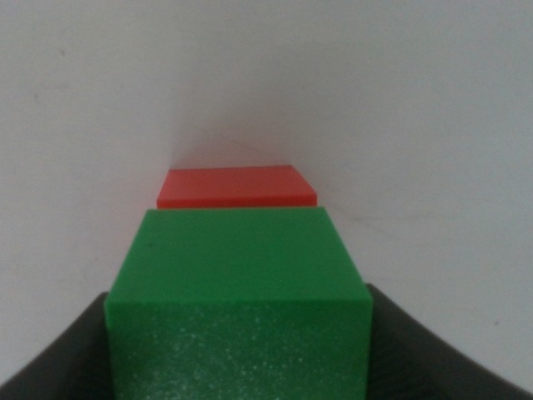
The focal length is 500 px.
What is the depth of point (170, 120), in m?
0.19
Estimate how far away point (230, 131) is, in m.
0.20
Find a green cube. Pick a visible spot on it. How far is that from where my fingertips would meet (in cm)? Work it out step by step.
Where the fingertips would meet: pixel (242, 331), depth ≈ 11.9 cm
Green cube: pixel (240, 300), depth ≈ 9.4 cm
Ahead = object depth − fingertip depth = 9.4 − 11.9 = -2.5 cm
Right of the fingertips ≈ -0.1 cm
Down from the fingertips ≈ -1.2 cm
Total distance = √(ahead² + right² + down²) = √((-2.5)² + (-0.1)² + (-1.2)²) = 2.8 cm
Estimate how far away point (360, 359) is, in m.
0.10
